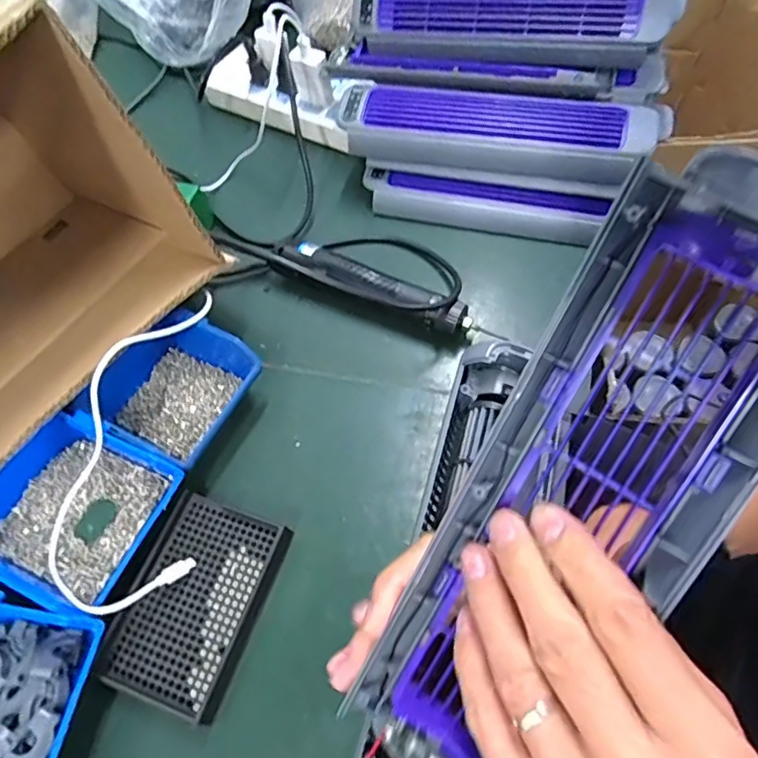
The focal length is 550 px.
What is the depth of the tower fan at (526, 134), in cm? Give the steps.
Edge pixels: (336, 115), (660, 143)
Real size ≈ 31.5 cm
Apparent size = sqrt((660 - 336)^2 + (143 - 115)^2) = 325 px
Depth = focal length * real size / apparent size = 550 * 31.5 / 325 = 53.3 cm
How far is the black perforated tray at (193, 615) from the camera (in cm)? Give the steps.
Edge pixels: (233, 509), (148, 702)
Real size ≈ 15.1 cm
Apparent size = sqrt((233 - 148)^2 + (702 - 509)^2) = 211 px
Depth = focal length * real size / apparent size = 550 * 15.1 / 211 = 39.4 cm
